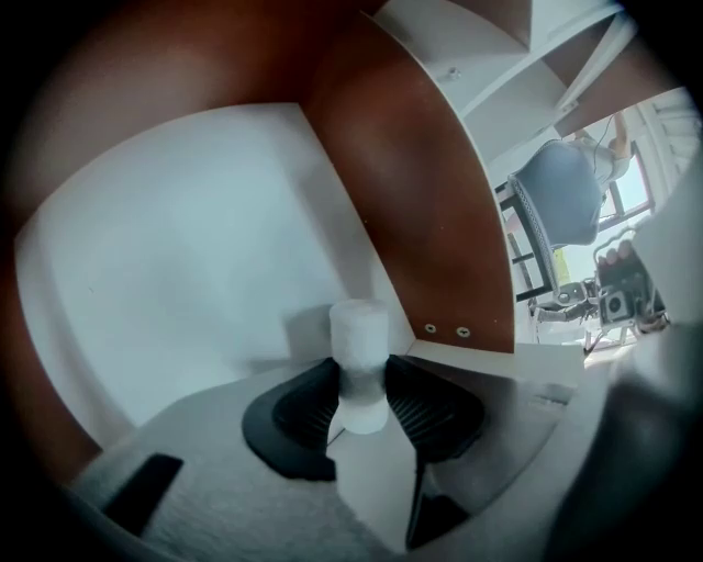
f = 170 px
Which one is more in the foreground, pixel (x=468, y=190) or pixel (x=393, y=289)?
pixel (x=468, y=190)
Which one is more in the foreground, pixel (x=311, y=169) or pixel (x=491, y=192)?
pixel (x=491, y=192)
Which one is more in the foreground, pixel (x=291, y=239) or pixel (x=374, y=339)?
pixel (x=374, y=339)
